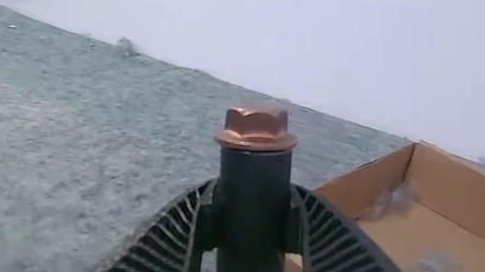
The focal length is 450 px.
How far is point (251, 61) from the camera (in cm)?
56.1
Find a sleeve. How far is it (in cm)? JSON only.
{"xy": [251, 202], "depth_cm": 11.6}
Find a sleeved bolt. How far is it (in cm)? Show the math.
Location: (255, 127)
Endpoints: (224, 127), (288, 130)
Span in pixels = √((288 − 224)² + (130 − 127)²) = 64 px
Real span ≈ 1.7 cm
Depth = focal length × real span ÷ span in pixels = 450 × 1.7 ÷ 64 = 12.0 cm
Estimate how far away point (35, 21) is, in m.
0.676
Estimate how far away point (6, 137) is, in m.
0.380
